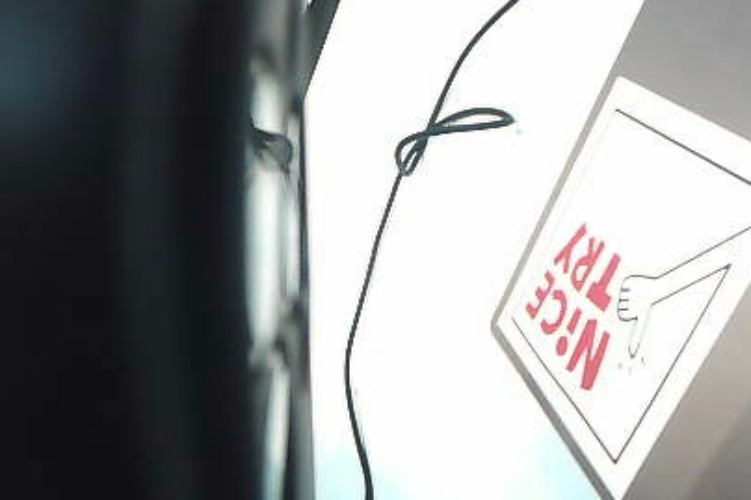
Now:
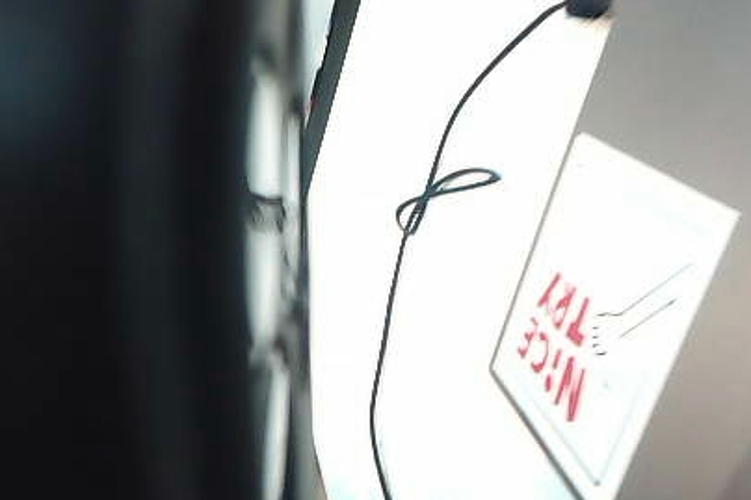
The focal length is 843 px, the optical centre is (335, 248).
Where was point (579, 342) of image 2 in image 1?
[603, 305]
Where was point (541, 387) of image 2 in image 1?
[553, 349]
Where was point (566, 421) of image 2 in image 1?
[580, 388]
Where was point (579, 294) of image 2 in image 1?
[606, 252]
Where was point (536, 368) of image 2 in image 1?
[548, 329]
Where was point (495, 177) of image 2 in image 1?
[508, 119]
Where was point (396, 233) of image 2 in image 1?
[393, 171]
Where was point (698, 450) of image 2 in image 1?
[742, 435]
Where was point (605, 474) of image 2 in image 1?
[625, 451]
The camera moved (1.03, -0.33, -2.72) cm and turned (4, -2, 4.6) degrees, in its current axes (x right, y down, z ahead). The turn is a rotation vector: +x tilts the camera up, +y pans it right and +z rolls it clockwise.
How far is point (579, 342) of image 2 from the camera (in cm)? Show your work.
Same point in image 1: (603, 305)
Lens distortion: small
With the camera's turn undone = (603, 305) rotated by (-4, 2, -4.6) degrees = (644, 342)
Shift in x = 644 − 579 = 65 px
Pixels from centre = 644 − 335 = 309 px
Depth = (focal length × move right − pixels from centre × move ahead) / shift = (843 × 1.03 − 309 × (-2.72)) / 65 = (868.29 − (-840.48)) / 65 = 1708.77 / 65 = 26.3 cm
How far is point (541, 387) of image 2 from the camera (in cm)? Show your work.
Same point in image 1: (553, 349)
Lens distortion: small
With the camera's turn undone = (553, 349) rotated by (-4, 2, -4.6) degrees = (597, 391)
Shift in x = 597 − 541 = 56 px
Pixels from centre = 597 − 335 = 262 px
Depth = (focal length × move right − pixels from centre × move ahead) / shift = (843 × 1.03 − 262 × (-2.72)) / 56 = (868.29 − (-712.64)) / 56 = 1580.93 / 56 = 28.2 cm
